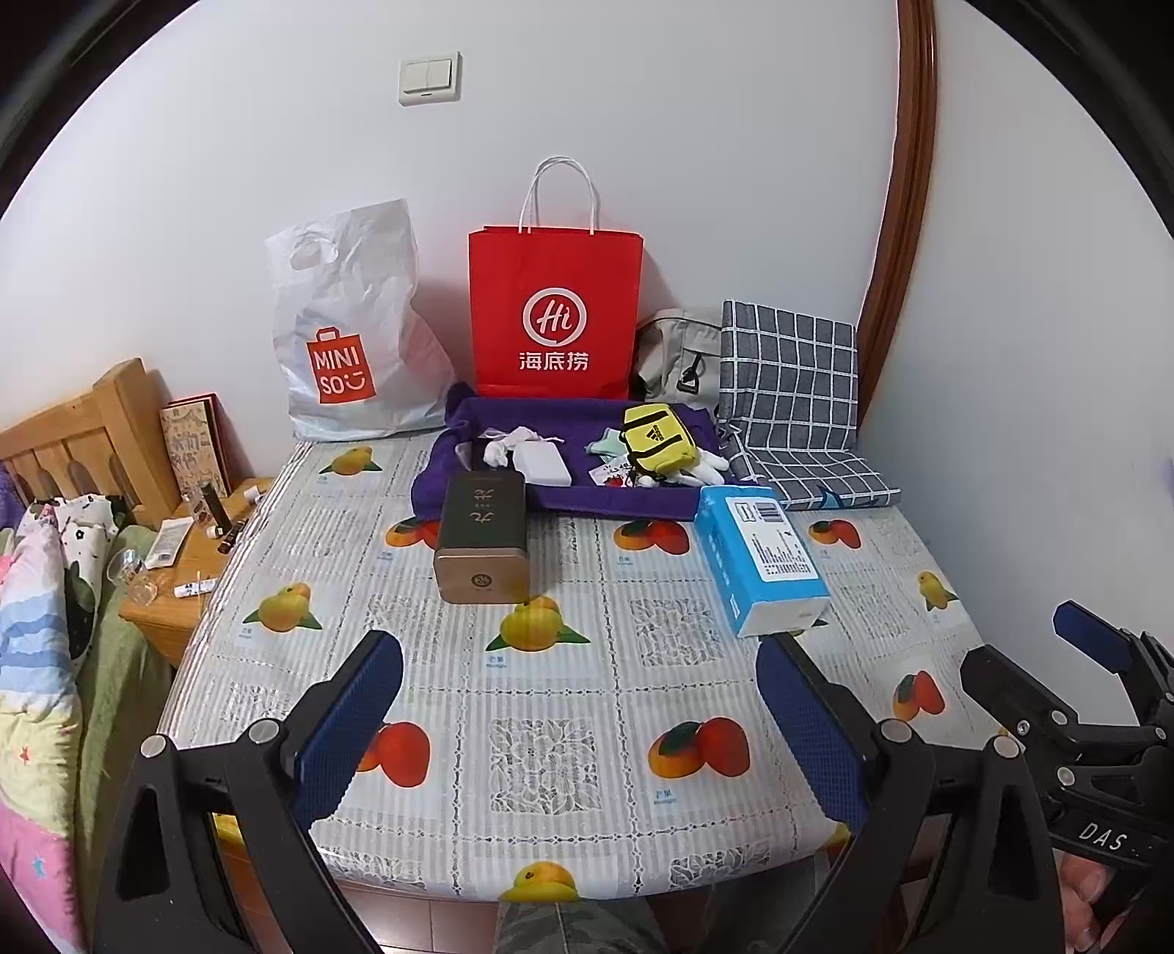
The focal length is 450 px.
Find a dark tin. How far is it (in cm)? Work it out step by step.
Position in the image: (481, 540)
Endpoints: (439, 537), (527, 536)
Apparent size = sqrt((527 - 439)^2 + (537 - 536)^2) = 88 px
Actual size ≈ 7.7 cm
Depth = focal length * actual size / apparent size = 450 * 7.7 / 88 = 39.4 cm
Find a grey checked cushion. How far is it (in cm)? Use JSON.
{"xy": [793, 404], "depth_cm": 61.3}
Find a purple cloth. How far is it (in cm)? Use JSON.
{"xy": [558, 500], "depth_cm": 47.8}
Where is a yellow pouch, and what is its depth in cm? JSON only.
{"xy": [657, 441], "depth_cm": 52.5}
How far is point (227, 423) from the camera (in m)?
0.704
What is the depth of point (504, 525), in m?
0.394
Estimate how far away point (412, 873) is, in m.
0.216
